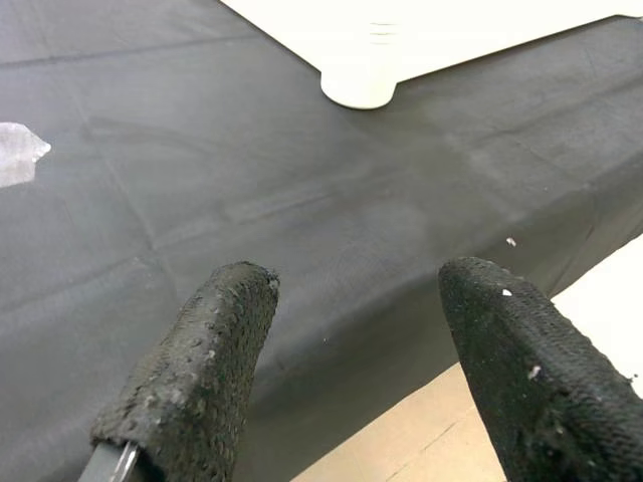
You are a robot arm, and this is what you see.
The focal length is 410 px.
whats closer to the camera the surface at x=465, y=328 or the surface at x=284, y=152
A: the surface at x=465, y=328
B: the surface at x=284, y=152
A
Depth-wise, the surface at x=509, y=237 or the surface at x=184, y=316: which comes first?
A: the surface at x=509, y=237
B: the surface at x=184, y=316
B
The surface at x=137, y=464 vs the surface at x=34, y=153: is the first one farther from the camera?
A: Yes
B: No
B
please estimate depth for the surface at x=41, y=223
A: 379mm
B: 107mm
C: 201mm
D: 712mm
C
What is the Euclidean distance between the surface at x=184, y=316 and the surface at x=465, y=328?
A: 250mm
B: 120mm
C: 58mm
C
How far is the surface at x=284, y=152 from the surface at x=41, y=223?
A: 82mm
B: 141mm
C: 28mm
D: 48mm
B
